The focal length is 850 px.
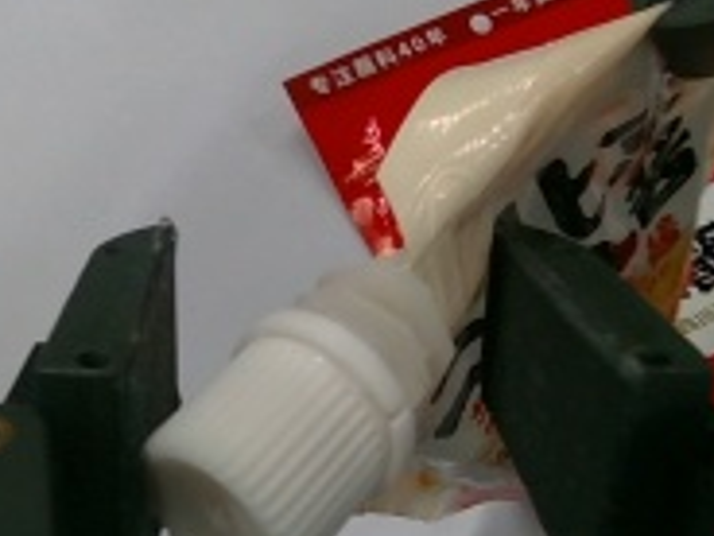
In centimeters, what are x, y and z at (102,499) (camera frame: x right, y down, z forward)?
(-2.3, 2.1, 7.4)

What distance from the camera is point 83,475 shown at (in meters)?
0.073

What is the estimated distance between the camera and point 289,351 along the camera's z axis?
3.26 inches

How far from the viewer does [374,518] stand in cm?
24.7

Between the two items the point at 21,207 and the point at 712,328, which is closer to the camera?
the point at 712,328

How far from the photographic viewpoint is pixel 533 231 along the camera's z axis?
103mm

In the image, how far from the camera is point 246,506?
0.083 m

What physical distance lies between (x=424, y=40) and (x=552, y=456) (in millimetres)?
254

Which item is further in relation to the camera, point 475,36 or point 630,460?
point 475,36

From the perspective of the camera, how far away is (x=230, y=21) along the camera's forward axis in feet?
1.168

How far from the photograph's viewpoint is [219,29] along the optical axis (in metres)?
0.353

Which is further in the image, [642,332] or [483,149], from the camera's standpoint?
[483,149]

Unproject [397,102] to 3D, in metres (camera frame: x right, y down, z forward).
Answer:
(0.014, -0.061, 0.312)

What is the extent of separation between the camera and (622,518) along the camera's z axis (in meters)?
0.078

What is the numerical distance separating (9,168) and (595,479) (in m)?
0.291

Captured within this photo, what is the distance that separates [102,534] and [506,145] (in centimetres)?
6.2

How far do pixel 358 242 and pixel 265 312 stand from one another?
0.041 metres

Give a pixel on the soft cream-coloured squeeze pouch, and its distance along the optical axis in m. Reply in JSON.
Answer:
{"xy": [510, 149], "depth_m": 0.101}
